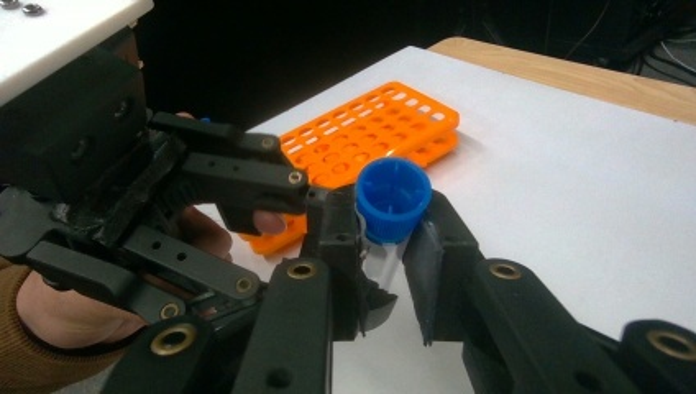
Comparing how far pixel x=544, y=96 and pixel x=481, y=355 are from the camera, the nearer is pixel x=481, y=355.
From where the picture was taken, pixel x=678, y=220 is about 265 millimetres away.
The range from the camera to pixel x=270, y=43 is 1052 millimetres.
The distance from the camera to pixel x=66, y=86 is 119 millimetres.
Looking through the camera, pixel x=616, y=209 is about 285 millimetres away.
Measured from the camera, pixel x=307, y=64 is 1165 millimetres away.
